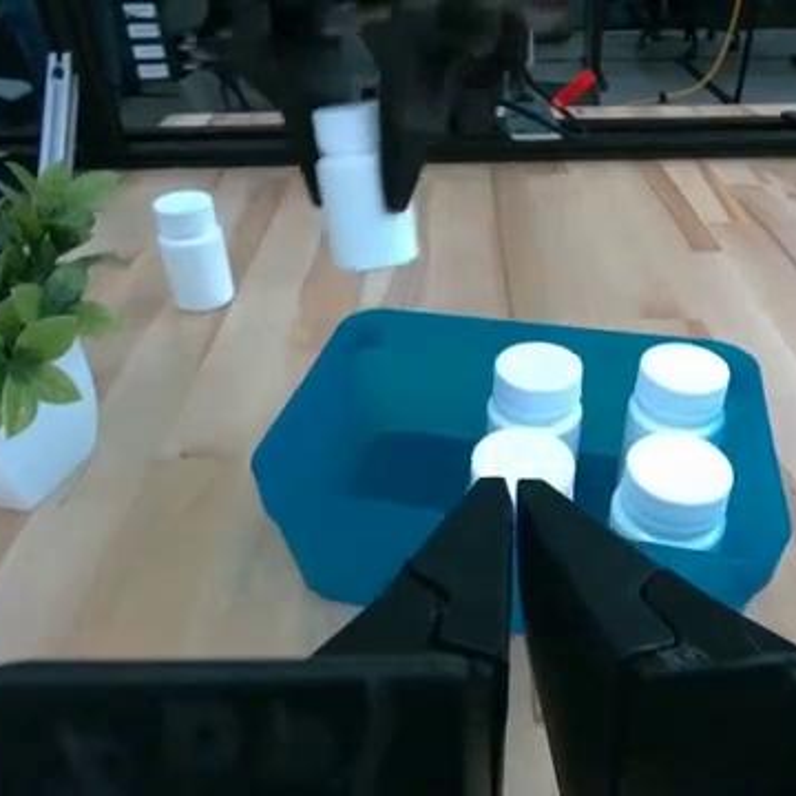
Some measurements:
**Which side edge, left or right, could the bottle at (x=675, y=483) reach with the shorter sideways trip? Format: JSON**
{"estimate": "right"}

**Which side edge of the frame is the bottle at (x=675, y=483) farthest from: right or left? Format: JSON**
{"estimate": "left"}

